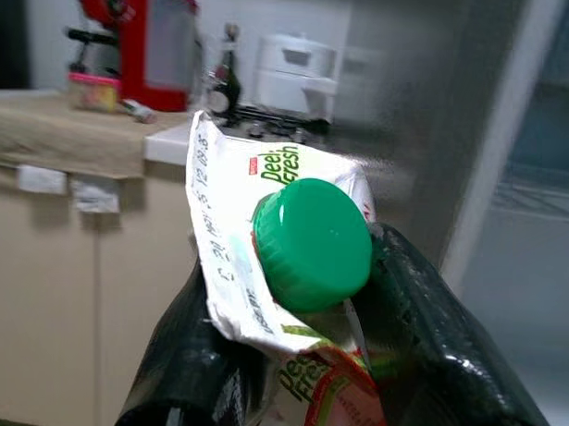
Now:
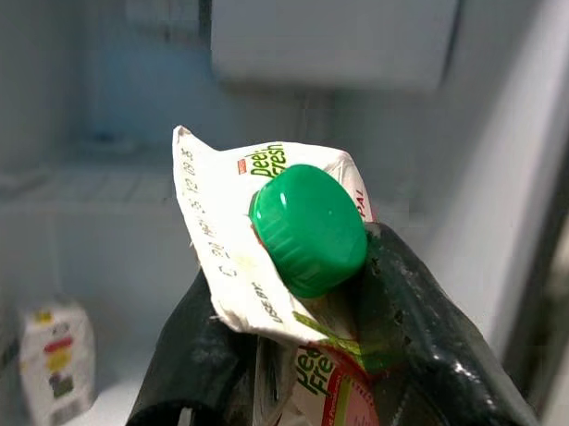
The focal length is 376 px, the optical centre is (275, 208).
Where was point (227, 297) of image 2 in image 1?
on the gripper
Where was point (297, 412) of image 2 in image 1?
moved
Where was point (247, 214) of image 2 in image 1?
moved
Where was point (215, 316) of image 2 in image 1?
on the gripper
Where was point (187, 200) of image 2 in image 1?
on the gripper
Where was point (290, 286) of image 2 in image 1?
on the gripper
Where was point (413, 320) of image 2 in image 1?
on the gripper
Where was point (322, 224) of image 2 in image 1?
moved
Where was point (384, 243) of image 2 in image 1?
on the gripper
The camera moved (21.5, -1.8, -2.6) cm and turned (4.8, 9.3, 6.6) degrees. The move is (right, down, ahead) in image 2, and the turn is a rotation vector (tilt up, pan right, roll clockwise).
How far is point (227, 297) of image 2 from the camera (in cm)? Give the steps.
In image 1: it moves with the camera, so can't triangulate
Estimated depth: about 6.1 cm
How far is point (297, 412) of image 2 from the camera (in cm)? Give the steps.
In image 1: it moved, so can't triangulate
Estimated depth: about 9.3 cm
